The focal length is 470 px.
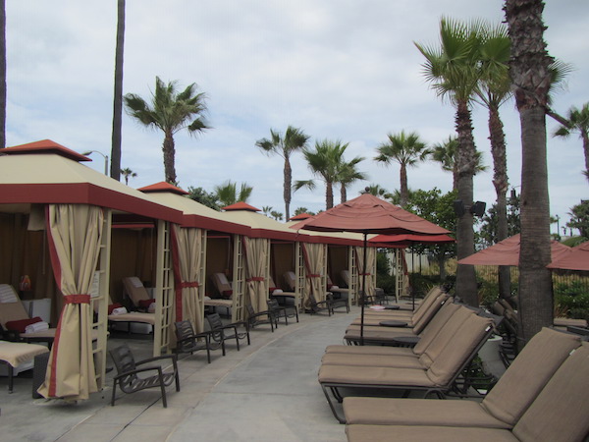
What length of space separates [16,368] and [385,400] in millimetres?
4614

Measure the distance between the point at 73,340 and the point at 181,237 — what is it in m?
3.30

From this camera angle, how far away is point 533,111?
578 cm

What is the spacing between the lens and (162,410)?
16.1ft

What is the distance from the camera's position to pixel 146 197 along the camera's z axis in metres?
6.85

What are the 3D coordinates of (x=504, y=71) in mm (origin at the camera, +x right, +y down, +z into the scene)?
(4452, -3180, 9883)

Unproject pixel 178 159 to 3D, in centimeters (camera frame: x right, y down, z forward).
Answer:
(-467, -246, 1867)

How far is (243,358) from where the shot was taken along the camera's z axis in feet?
25.0

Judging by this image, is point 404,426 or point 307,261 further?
point 307,261

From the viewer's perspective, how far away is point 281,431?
14.0ft

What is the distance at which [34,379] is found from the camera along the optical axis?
5.12 meters

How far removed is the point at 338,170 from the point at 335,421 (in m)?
21.0

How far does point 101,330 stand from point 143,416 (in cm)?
133

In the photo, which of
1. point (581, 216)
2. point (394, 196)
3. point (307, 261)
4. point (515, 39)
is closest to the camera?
point (515, 39)

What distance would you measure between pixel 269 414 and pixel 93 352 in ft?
7.28

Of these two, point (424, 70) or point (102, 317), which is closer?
point (102, 317)

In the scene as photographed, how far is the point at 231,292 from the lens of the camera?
44.7 ft

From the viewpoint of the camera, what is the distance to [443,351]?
4.74 meters

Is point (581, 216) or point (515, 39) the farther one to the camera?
point (581, 216)

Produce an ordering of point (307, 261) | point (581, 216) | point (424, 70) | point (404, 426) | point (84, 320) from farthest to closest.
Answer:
point (581, 216) > point (307, 261) > point (424, 70) > point (84, 320) > point (404, 426)

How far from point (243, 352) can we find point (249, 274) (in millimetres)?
3473

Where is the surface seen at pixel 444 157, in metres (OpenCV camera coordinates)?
(9.10, -3.85, 28.28)

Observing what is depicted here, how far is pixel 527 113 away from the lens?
581cm
